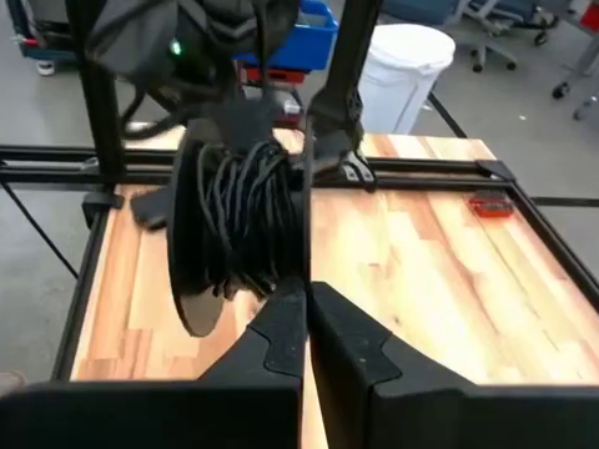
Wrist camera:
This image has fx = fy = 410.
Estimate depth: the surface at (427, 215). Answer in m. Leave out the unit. 0.723
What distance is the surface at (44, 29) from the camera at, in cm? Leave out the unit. 214.0
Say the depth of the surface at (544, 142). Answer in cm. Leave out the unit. 267.3
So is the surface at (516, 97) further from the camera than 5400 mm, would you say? No
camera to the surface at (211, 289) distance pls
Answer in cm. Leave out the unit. 12.5
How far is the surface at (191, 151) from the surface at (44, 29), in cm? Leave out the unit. 267.4
